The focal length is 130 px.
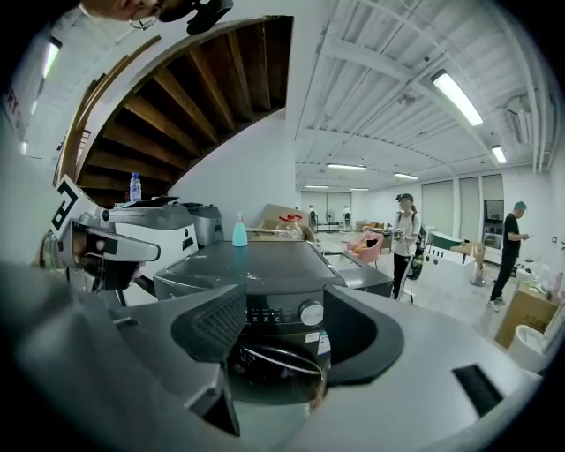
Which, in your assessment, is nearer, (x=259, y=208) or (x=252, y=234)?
(x=252, y=234)

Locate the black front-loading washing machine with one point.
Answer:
(258, 262)

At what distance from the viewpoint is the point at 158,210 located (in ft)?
1.741

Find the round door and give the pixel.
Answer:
[274,363]

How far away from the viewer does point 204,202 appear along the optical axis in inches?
65.05

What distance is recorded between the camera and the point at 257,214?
1.798 metres

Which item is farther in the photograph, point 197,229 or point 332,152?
point 332,152

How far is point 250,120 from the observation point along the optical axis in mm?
1490

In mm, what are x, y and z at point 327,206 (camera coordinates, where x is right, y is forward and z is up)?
(1872, 5407, 676)

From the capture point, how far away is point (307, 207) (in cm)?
550.6

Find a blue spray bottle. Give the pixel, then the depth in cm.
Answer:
[239, 231], 70.8 cm

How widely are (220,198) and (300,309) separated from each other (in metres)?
1.719

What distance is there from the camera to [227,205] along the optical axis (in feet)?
5.578

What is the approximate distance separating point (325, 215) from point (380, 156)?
311.0 centimetres

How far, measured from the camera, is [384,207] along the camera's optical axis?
14.695ft

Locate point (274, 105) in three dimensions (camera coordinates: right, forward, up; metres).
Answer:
(-0.122, 1.475, 1.585)

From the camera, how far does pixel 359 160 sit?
3.446 m

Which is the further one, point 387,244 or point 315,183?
point 315,183

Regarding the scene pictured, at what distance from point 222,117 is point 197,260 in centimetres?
155.3

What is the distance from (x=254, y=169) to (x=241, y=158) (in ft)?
0.776
